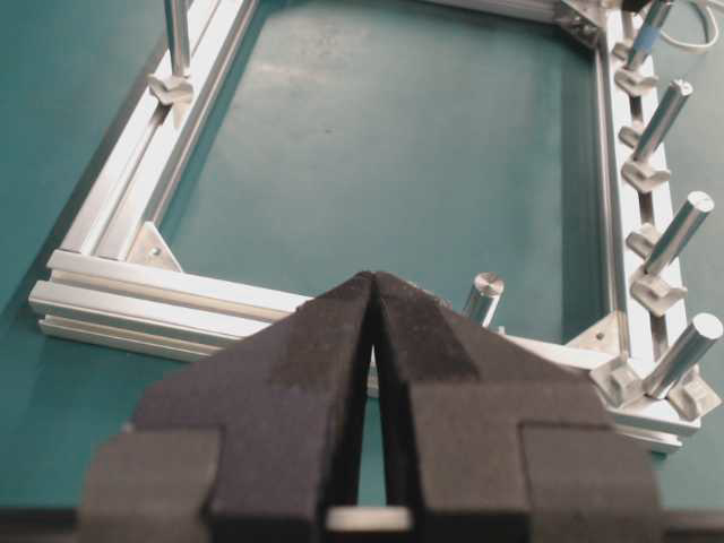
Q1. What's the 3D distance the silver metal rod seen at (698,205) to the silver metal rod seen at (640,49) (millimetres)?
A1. Around 167 millimeters.

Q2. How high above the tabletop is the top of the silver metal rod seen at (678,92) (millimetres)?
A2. Around 82 millimeters.

